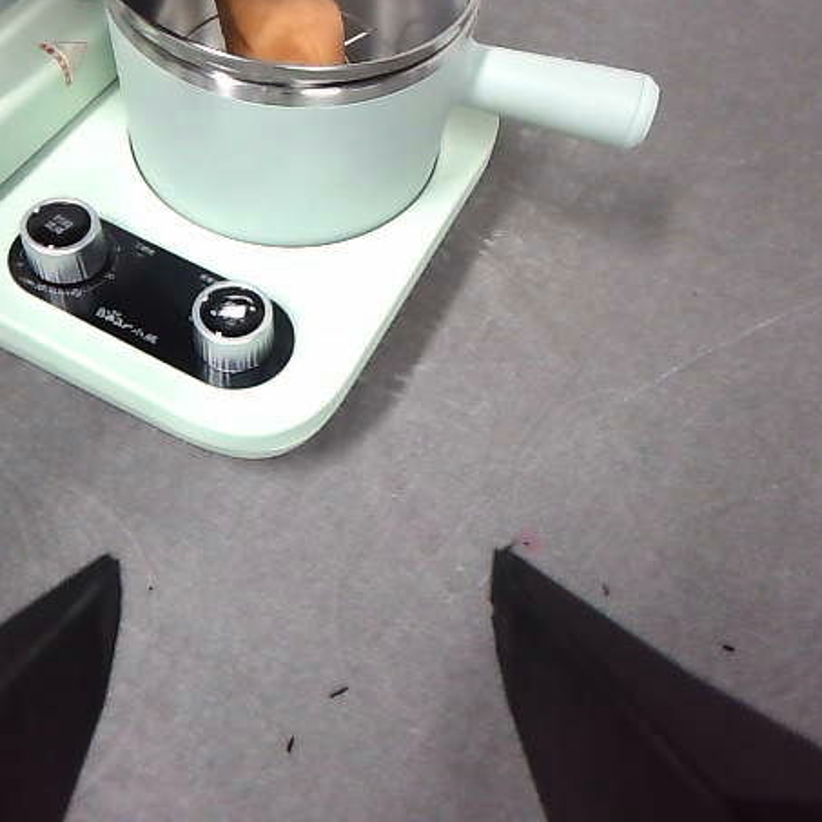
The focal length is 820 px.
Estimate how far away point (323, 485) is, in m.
0.37
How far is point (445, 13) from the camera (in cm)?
35.6
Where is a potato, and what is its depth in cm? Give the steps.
Pixel: (274, 8)
Edge pixels: (218, 9), (340, 9)
Span in the image = 340 - 218 = 122 px
True span: about 5.2 cm
Distance = focal length * true span / span in the image = 820 * 5.2 / 122 = 35.0 cm
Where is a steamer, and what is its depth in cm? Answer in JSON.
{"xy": [291, 142], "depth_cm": 32.0}
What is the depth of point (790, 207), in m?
0.48
